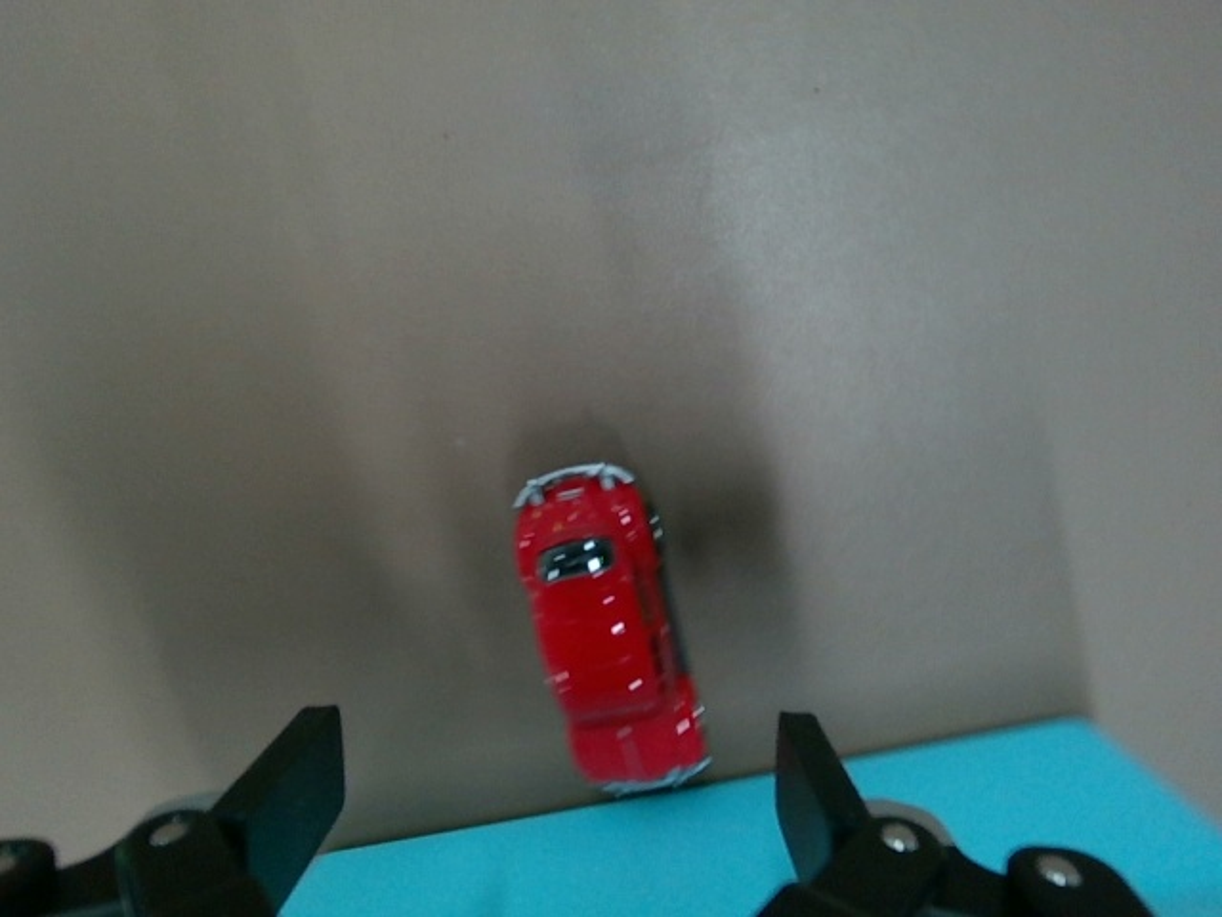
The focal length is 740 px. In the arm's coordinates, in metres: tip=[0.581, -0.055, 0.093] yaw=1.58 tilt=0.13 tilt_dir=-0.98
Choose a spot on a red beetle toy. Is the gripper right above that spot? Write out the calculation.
Red beetle toy: at (608, 631)
Where the gripper would land: (599, 623)
Gap right in the picture ≈ 0.003 m
Gap up in the picture ≈ -0.003 m
Picture right, in the arm's axes = (cos(yaw), sin(yaw)) = (cos(1.58), sin(1.58)) = (-0.009, 1.000)
Picture up, in the arm's axes = (-sin(yaw), cos(yaw)) = (-1.000, -0.009)
Move = gap right × picture right + gap up × picture up = 0.003 × (-0.009, 1.000) + (-0.003) × (-1.000, -0.009) = (0.003, 0.003) m
Target = tip + move = (0.581, -0.055) + (0.003, 0.003) = (0.584, -0.052) m
Length of the move = √(0.003² + 0.003²) = 0.004 m
Lined up (within 0.02 m)? 0.004 < 0.02, so yes
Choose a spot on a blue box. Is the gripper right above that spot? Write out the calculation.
Blue box: at (764, 853)
Where the gripper would land: (599, 623)
Gap right in the picture ≈ 0.051 m
Gap up in the picture ≈ -0.071 m
Picture right, in the arm's axes = (cos(yaw), sin(yaw)) = (cos(1.58), sin(1.58)) = (-0.009, 1.000)
Picture up, in the arm's axes = (-sin(yaw), cos(yaw)) = (-1.000, -0.009)
Move = gap right × picture right + gap up × picture up = 0.051 × (-0.009, 1.000) + (-0.071) × (-1.000, -0.009) = (0.071, 0.052) m
Target = tip + move = (0.581, -0.055) + (0.071, 0.052) = (0.652, -0.003) m
Length of the move = √(0.071² + 0.052²) = 0.088 m
Lined up (within 0.02 m)? 0.088 ≥ 0.02, so no
